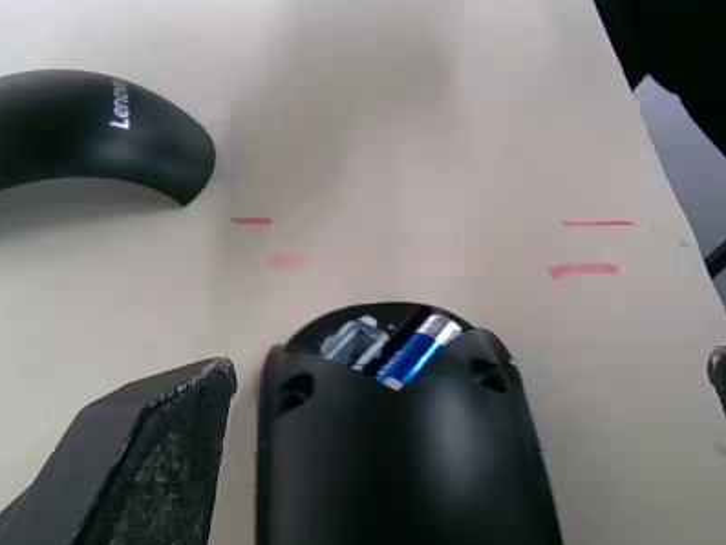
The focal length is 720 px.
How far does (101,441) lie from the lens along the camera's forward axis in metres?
0.071

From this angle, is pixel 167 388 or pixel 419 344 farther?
pixel 419 344

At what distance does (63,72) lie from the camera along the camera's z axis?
0.236 m

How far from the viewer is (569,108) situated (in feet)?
0.887

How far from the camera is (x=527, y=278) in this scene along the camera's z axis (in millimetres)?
211

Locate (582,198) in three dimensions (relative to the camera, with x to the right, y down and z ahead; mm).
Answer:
(73, -24, 235)

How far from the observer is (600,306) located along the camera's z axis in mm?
203

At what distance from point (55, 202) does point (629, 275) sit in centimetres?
18.3

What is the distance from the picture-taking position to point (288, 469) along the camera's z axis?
14.1cm

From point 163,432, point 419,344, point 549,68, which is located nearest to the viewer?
point 163,432

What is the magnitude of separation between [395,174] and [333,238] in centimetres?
3.6

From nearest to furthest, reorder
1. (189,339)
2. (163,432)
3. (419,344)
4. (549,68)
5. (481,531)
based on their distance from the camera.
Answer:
(163,432)
(481,531)
(419,344)
(189,339)
(549,68)

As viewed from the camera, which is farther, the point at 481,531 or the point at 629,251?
the point at 629,251

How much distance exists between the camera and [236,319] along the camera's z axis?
0.203 m

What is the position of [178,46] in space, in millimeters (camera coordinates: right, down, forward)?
(-75, -92, 302)

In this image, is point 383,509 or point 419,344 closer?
point 383,509

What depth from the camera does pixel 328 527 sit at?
0.432ft

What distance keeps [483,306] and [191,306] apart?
8.3 centimetres

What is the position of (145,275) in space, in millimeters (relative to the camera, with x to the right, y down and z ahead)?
(-64, 1, 216)

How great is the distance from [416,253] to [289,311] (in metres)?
0.043

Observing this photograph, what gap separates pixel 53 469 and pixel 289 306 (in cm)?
13.9

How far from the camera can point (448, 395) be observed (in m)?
0.152
